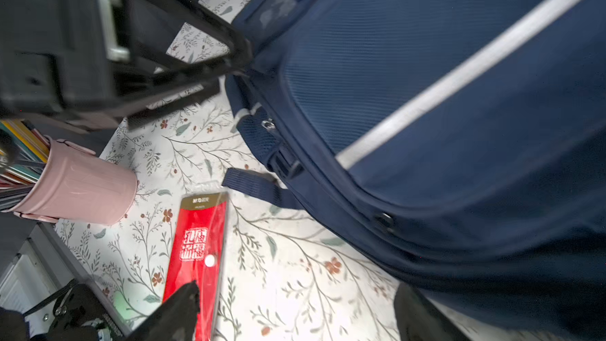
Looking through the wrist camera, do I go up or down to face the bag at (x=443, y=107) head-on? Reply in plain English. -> Up, toward the bag.
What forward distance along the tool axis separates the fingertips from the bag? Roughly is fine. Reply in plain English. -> 0.07 m forward.
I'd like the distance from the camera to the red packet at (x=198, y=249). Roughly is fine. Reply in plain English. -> I'd say 0.28 m.
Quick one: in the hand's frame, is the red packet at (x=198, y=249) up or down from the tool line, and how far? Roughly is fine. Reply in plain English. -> It's 0.13 m down in the gripper's frame.
